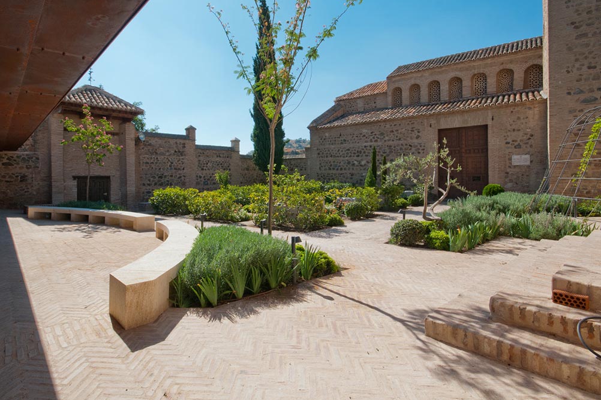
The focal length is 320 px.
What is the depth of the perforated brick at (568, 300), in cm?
309.0
